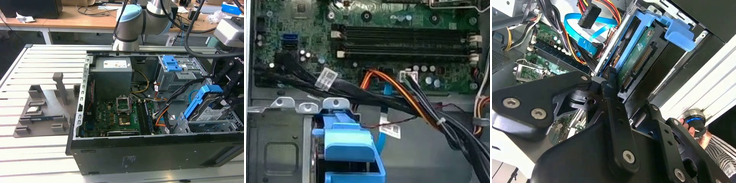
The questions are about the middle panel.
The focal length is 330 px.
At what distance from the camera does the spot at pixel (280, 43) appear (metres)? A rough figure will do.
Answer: 0.34 m
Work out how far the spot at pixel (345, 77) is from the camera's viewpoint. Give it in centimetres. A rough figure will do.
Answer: 35 cm
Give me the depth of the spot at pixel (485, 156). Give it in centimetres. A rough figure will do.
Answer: 30 cm
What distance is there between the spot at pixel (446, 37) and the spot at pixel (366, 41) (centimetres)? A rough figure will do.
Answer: 9 cm
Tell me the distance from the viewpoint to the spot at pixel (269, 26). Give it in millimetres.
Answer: 342 mm
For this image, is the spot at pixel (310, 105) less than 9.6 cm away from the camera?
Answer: no
